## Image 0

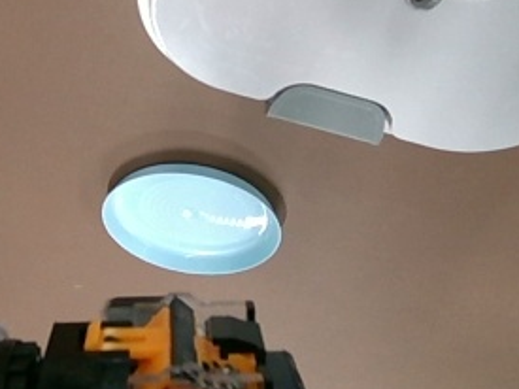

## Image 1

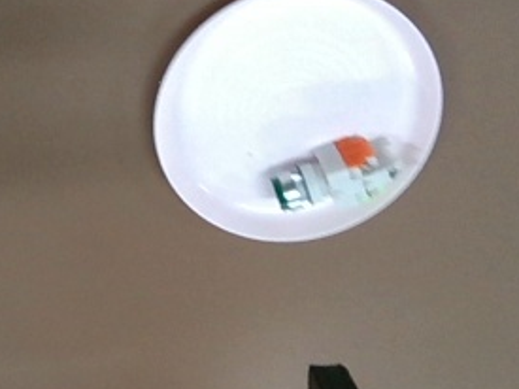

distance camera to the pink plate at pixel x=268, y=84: 47.3 cm
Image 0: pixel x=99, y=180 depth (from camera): 73.7 cm
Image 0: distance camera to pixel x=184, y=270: 82.8 cm
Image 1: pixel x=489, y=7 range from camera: 47.7 cm
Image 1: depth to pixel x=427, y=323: 61.6 cm
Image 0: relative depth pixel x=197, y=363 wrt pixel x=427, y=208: -59.8 cm
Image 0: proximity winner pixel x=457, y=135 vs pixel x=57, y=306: Pixel x=457, y=135
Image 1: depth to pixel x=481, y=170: 54.4 cm
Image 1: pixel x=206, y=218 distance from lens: 50.5 cm
